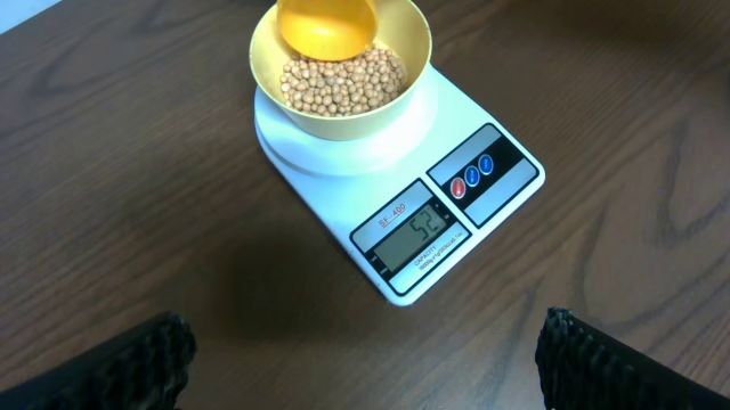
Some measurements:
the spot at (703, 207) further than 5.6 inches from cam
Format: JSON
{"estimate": true}

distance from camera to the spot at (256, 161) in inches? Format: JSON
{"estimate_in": 12.0}

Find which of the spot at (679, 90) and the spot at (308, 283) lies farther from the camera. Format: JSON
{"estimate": "spot at (679, 90)"}

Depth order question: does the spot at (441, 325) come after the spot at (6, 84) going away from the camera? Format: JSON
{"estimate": false}

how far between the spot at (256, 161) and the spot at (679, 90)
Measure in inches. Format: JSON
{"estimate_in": 14.4}

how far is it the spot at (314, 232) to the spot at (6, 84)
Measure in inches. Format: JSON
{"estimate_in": 13.4}

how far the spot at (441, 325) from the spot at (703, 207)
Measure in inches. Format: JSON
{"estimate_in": 8.5}

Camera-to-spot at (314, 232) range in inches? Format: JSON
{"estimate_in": 11.0}

